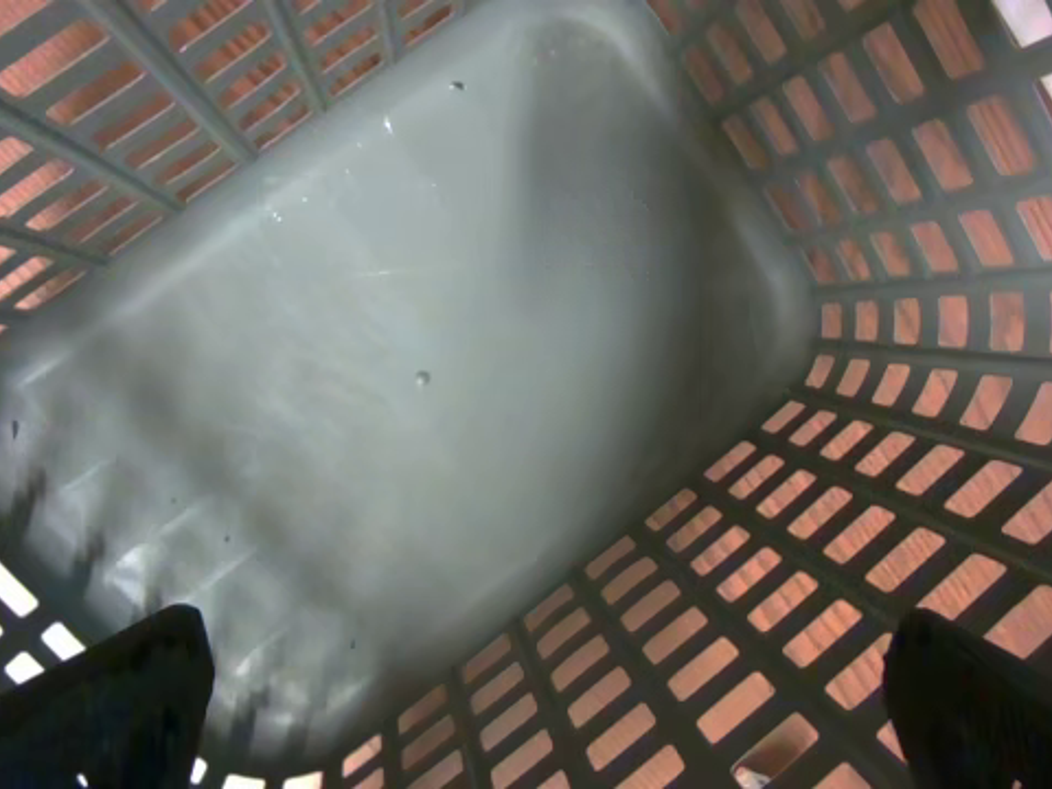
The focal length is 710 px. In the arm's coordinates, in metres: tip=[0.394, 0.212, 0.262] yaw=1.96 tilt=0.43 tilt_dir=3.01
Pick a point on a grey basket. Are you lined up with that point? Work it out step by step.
Grey basket: at (982, 478)
Going straight down, the gripper lands at: (422, 420)
Error right in the picture: about 0.183 m
Error up in the picture: about -0.006 m
Picture right, in the arm's axes = (cos(yaw), sin(yaw)) = (cos(1.96), sin(1.96)) = (-0.379, 0.925)
Picture up, in the arm's axes = (-sin(yaw), cos(yaw)) = (-0.925, -0.379)
Move = error right * picture right + error up * picture up = 0.183 * (-0.379, 0.925) + (-0.006) * (-0.925, -0.379) = (-0.064, 0.172) m
Target = tip + move = (0.394, 0.212) + (-0.064, 0.172) = (0.330, 0.384) m
Distance to move = sqrt((-0.064)^2 + 0.172^2) = 0.184 m
Lined up (within 0.02 m)? 0.184 >= 0.02, so no
